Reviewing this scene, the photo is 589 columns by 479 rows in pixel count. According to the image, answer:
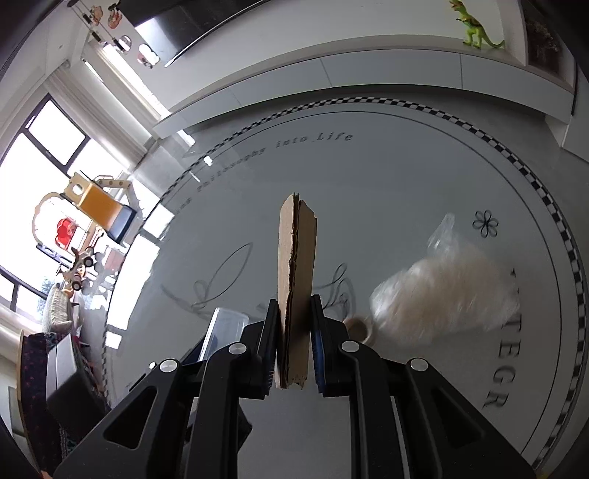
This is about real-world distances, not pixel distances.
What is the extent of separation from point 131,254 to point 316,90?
115.9cm

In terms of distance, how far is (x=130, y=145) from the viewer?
2.379m

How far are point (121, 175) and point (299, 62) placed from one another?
302.0 centimetres

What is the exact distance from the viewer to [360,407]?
0.050 metres

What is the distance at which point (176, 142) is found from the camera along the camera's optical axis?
2.145 m

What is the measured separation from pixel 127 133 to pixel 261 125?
129.32 inches

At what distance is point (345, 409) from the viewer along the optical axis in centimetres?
14.8

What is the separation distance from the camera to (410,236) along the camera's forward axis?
19.8cm

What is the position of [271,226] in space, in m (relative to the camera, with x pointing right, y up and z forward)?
(-0.029, 0.025, 0.274)

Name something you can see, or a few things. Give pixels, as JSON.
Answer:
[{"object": "crumpled clear plastic bag", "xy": [449, 291]}, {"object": "small orange chair", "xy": [99, 206]}]

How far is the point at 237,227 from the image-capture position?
0.298 meters

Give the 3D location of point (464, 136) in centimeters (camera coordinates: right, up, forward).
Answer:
(23.8, 15.6, 22.1)

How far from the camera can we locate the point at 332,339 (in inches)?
3.36

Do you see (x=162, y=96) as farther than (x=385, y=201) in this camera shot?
Yes

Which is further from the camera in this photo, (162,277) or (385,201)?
(162,277)

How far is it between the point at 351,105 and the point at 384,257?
1.003 ft

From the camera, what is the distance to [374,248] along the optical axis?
208 millimetres

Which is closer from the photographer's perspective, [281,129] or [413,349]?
[413,349]
